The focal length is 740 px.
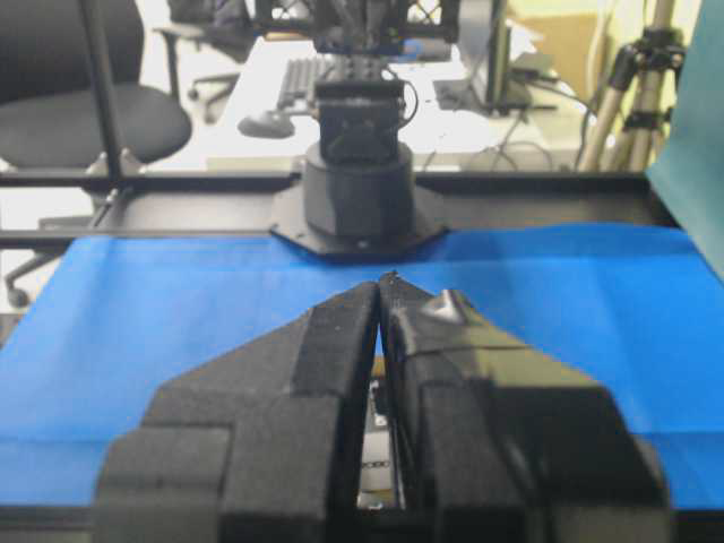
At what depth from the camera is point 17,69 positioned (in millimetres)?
2066

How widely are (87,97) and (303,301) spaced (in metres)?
1.722

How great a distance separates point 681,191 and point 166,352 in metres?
0.605

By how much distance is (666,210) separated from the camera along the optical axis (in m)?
0.892

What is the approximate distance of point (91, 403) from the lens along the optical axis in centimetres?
59.0

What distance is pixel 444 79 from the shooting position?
2.009m

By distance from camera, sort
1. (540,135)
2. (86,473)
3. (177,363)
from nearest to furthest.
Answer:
(86,473) < (177,363) < (540,135)

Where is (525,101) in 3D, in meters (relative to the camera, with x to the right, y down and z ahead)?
(0.417, -0.449, 1.832)

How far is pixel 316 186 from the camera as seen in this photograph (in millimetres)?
790

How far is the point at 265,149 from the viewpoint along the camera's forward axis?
1.480m

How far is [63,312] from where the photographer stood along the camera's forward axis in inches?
27.48

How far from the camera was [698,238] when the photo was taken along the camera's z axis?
31.52 inches

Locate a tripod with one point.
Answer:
[651,68]

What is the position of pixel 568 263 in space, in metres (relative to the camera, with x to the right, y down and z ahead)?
(0.222, -0.020, 0.777)

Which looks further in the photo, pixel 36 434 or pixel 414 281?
pixel 414 281

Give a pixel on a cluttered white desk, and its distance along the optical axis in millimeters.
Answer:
(453, 119), 1767 millimeters

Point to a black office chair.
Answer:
(149,120)

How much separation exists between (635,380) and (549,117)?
4.345 feet

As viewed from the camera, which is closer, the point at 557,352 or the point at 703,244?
the point at 557,352

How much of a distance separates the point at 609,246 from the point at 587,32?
72.98 inches
